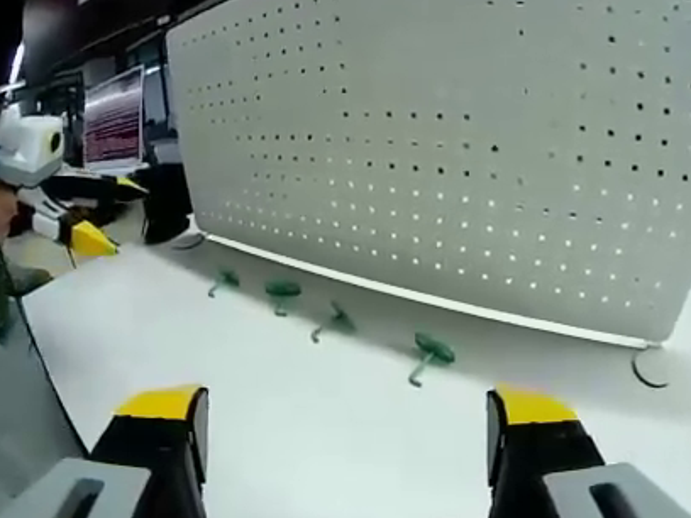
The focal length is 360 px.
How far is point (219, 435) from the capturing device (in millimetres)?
253

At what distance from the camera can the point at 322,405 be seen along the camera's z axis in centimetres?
28.3

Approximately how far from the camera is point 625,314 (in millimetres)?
270

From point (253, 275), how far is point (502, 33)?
0.42 metres

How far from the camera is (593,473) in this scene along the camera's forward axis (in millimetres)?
56

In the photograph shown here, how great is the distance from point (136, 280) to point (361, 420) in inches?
16.26

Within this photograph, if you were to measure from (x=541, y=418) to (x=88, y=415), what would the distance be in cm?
36.0

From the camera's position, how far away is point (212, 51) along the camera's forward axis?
16.19 inches

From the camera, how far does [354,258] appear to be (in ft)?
1.42

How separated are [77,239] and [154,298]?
18.9 centimetres

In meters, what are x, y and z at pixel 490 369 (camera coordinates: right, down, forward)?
(0.130, 0.103, 0.297)

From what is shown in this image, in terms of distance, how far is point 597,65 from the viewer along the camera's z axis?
200 millimetres

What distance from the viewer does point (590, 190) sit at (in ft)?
0.82

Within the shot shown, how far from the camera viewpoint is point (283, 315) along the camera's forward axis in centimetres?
39.8

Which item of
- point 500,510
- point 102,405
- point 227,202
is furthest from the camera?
point 227,202

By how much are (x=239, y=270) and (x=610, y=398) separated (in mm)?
479

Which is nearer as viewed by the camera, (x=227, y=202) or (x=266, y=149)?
(x=266, y=149)

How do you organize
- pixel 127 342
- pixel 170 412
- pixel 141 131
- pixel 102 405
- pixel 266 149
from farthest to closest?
1. pixel 141 131
2. pixel 266 149
3. pixel 127 342
4. pixel 102 405
5. pixel 170 412

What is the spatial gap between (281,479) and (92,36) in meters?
0.92

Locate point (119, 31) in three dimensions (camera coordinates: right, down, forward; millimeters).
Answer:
(-493, -479, 542)

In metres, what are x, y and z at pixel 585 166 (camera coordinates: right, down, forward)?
(0.201, -0.072, 0.244)

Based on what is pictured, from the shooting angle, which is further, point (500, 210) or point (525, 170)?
point (500, 210)

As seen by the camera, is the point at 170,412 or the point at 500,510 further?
the point at 170,412
